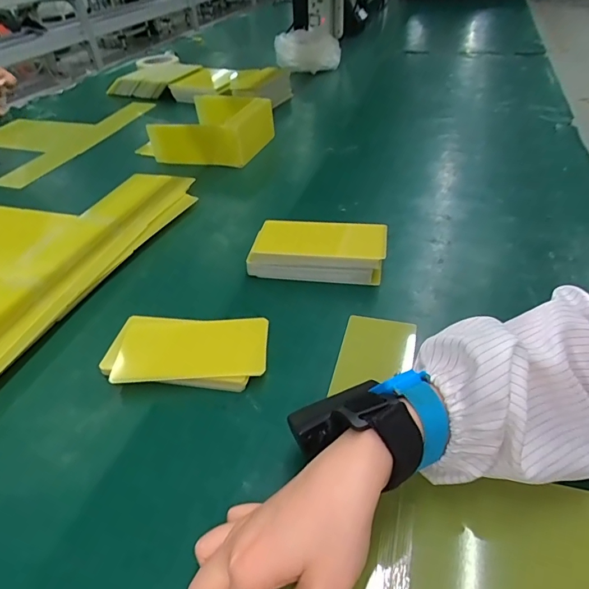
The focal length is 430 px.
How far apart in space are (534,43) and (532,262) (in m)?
1.149

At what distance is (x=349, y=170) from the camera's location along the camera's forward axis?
0.706 meters

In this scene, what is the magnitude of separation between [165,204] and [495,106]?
710 mm

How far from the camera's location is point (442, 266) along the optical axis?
0.485 meters

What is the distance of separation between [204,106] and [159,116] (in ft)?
0.683

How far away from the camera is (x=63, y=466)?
329mm

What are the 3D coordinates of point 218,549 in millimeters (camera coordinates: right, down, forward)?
(-44, 149, 250)

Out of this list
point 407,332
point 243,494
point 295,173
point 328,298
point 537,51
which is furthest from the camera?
point 537,51

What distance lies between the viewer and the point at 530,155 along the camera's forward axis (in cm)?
69.9

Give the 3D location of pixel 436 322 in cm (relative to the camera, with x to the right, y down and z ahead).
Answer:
(14.1, 2.8, 42.4)

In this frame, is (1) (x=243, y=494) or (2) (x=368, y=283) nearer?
(1) (x=243, y=494)

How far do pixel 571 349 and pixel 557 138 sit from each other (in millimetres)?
588

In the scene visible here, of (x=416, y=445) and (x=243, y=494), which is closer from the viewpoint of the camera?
(x=416, y=445)

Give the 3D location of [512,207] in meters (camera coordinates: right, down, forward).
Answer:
(0.297, -0.119, 0.581)

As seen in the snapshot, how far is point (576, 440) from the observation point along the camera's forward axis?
274 mm

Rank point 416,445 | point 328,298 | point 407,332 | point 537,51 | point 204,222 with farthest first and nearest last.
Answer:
point 537,51 → point 204,222 → point 328,298 → point 407,332 → point 416,445

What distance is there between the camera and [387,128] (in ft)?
2.603

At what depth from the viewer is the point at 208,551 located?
0.832 ft

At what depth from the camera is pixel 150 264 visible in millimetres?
510

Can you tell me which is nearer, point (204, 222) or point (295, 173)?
point (204, 222)

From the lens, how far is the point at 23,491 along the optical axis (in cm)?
31.3

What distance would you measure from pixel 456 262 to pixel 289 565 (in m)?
0.373

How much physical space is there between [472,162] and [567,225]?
20.7 cm
